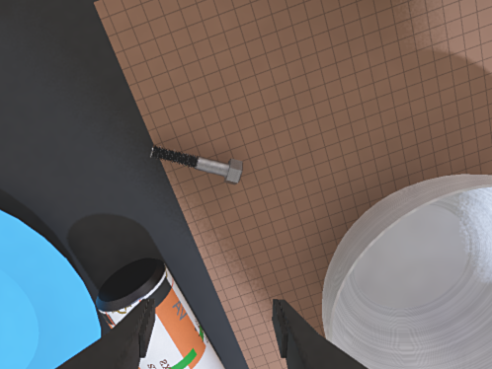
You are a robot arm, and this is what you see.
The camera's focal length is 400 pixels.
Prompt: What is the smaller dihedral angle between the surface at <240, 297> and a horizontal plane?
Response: 0 degrees

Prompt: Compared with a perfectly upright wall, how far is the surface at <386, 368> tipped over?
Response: 26 degrees

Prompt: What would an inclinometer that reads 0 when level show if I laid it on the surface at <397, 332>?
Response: 43 degrees

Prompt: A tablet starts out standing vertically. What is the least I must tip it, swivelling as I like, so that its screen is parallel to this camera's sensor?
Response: 69 degrees

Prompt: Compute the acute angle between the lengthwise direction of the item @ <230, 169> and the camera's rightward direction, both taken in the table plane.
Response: 17 degrees

